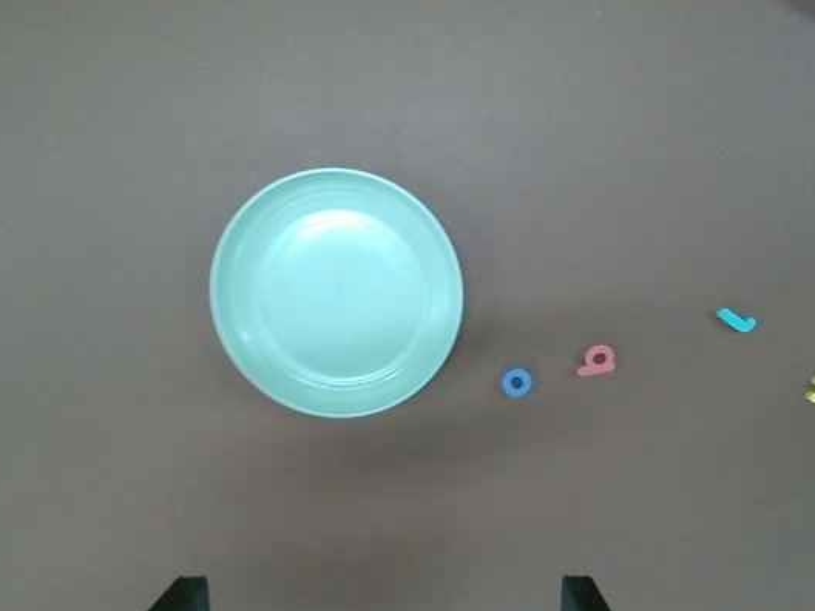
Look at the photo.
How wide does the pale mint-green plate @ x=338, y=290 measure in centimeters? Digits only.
19.7

